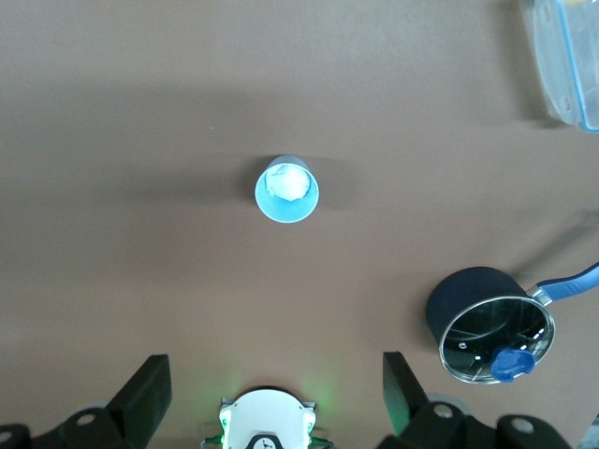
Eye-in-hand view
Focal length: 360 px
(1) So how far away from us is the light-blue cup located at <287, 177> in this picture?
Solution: 48.8 cm
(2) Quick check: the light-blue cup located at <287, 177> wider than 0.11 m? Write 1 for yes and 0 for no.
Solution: 0
